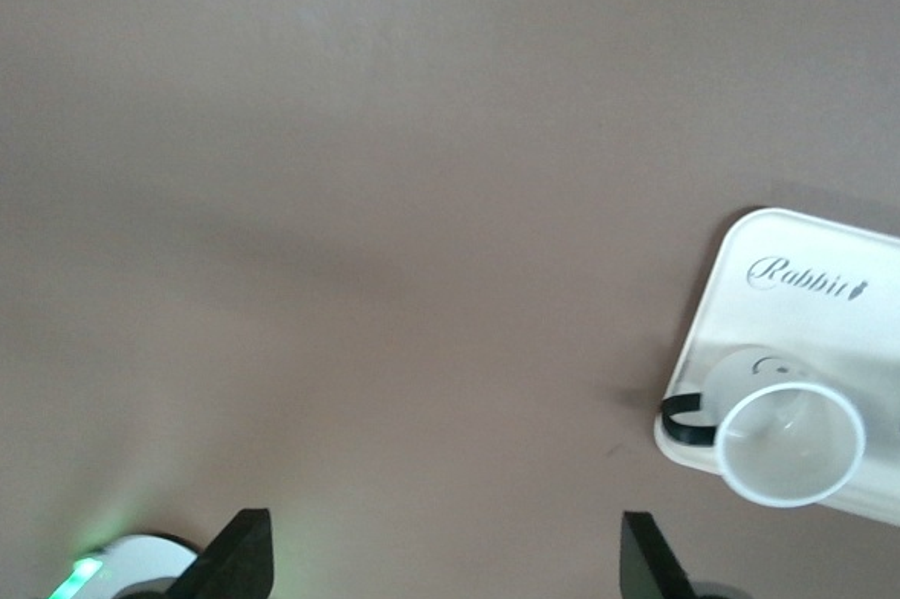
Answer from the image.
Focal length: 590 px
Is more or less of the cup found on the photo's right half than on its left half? More
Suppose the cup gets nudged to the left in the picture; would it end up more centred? Yes
